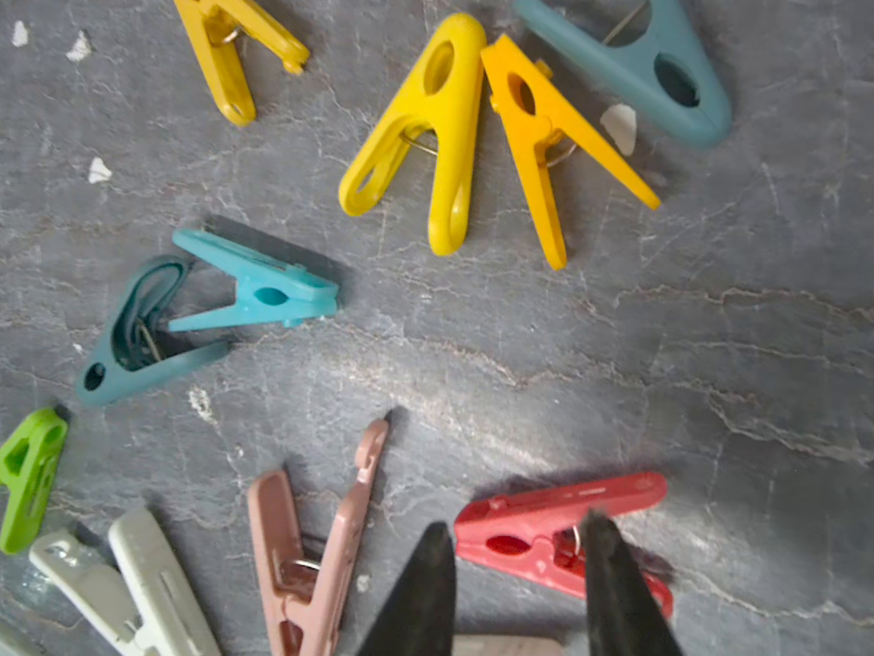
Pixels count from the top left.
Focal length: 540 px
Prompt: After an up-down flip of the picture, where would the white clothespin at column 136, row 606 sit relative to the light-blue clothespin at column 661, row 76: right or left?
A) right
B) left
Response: B

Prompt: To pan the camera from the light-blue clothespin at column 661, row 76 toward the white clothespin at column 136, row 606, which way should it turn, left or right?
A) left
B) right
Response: A

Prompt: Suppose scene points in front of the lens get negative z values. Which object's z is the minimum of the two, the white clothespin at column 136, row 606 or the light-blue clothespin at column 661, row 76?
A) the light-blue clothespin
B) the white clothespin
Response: B

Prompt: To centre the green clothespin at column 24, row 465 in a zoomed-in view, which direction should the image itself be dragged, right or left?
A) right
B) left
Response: A

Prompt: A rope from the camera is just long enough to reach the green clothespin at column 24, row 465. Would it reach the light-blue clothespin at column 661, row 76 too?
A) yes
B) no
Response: A

